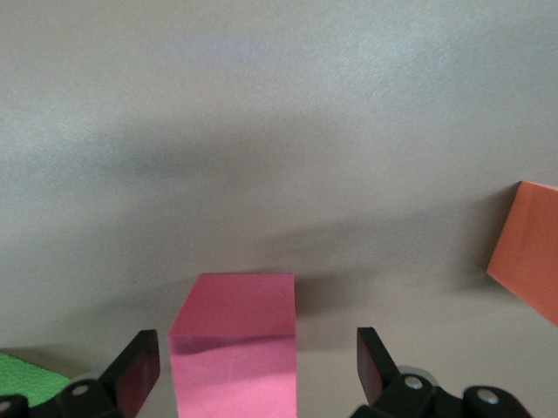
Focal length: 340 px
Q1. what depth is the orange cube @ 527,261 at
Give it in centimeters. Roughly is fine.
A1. It's 17cm away.

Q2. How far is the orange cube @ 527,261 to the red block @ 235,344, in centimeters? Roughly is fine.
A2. I get 15cm.

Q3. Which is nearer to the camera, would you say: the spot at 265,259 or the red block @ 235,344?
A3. The red block @ 235,344 is closest.

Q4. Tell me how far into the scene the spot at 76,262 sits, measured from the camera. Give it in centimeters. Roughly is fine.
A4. It's 21cm away.

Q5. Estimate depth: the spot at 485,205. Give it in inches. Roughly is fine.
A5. Close to 8in.

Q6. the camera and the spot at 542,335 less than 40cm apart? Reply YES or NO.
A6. YES

